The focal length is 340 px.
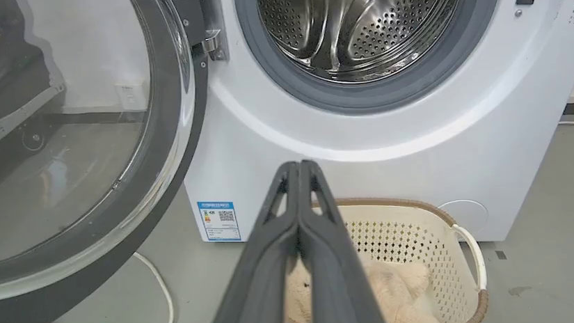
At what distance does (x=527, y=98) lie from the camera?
1.491ft

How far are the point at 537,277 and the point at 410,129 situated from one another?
390 mm

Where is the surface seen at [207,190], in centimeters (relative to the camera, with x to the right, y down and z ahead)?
(-13.9, 5.1, 61.4)

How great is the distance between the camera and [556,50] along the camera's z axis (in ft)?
1.350

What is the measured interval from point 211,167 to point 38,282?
34.2cm

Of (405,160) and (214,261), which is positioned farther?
(214,261)

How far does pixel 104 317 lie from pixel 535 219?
2.906 ft

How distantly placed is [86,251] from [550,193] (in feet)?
3.043

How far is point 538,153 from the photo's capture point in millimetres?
506

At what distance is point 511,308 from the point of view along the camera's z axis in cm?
56.2

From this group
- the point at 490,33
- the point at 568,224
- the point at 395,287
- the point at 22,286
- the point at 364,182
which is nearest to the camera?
the point at 22,286

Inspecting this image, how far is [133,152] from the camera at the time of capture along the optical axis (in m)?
0.387

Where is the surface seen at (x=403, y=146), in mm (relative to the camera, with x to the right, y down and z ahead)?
(185, -24, 535)

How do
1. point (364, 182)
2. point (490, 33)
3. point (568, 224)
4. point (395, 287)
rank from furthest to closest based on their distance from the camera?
point (568, 224) > point (364, 182) > point (395, 287) > point (490, 33)

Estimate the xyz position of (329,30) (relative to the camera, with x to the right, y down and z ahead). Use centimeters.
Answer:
(9.9, -30.9, 78.9)

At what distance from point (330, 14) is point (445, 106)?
0.398 meters

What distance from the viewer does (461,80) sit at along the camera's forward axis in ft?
1.542

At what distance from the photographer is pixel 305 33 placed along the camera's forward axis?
800mm

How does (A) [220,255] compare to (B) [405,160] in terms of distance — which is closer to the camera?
(B) [405,160]

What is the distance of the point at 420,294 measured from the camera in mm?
562

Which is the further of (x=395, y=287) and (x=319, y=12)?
(x=319, y=12)

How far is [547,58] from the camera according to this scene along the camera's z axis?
418 mm

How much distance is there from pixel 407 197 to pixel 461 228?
10.5 centimetres
